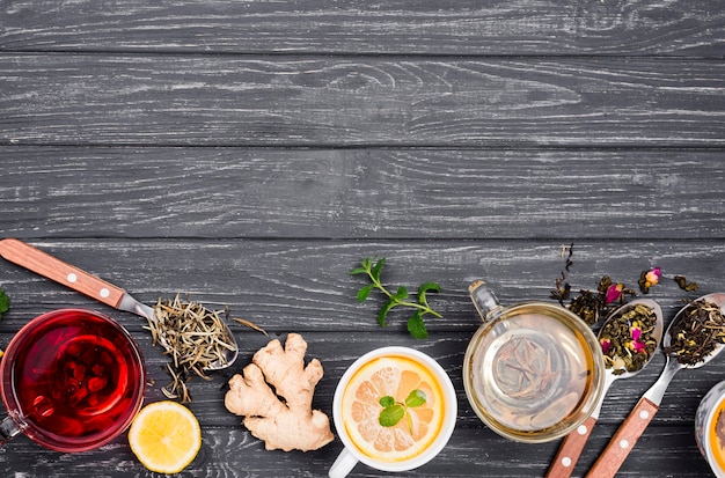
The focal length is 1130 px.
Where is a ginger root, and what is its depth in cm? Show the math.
Position in the image: (287, 387)
Edges: (263, 347), (298, 449)
Apparent size = sqrt((298 - 263)^2 + (449 - 347)^2) = 108 px
Real size: about 8.4 cm
Depth = focal length * real size / apparent size = 1130 * 8.4 / 108 = 87.9 cm
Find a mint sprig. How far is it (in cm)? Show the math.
Position in the image: (396, 298)
Edges: (353, 269), (439, 317)
Apparent size = sqrt((439 - 353)^2 + (317 - 269)^2) = 98 px
Real size: about 7.8 cm
Depth = focal length * real size / apparent size = 1130 * 7.8 / 98 = 89.9 cm
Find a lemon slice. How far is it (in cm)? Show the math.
Position in the image: (398, 389)
Edges: (390, 461), (394, 357)
Apparent size = sqrt((394 - 390)^2 + (461 - 357)^2) = 104 px
Real size: about 8.0 cm
Depth = focal length * real size / apparent size = 1130 * 8.0 / 104 = 86.9 cm
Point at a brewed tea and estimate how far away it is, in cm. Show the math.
Position in the image: (532, 373)
Edges: (487, 413), (578, 331)
Apparent size = sqrt((578 - 487)^2 + (413 - 331)^2) = 122 px
Real size: about 9.6 cm
Depth = focal length * real size / apparent size = 1130 * 9.6 / 122 = 88.9 cm
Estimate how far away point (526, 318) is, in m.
0.881
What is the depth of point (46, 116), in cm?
90.3
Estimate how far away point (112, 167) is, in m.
0.903
